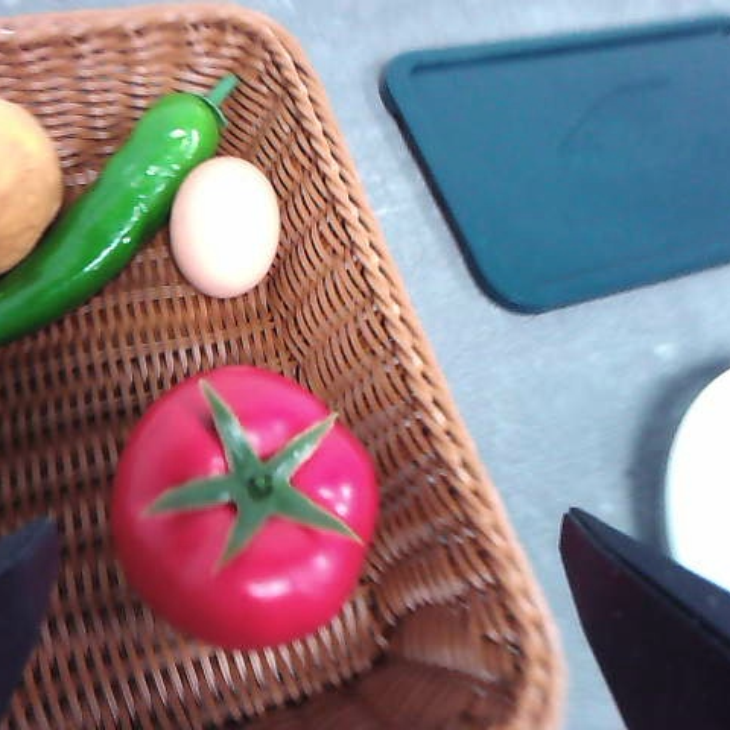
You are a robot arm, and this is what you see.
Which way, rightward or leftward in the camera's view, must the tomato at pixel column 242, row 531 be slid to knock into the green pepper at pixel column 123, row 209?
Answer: leftward
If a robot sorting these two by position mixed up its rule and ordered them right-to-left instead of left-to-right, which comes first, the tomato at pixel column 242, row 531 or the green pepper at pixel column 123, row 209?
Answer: the tomato
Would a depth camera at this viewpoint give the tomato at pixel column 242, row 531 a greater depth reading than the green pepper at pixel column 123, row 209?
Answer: no
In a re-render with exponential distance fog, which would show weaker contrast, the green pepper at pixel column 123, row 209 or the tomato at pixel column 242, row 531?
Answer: the green pepper
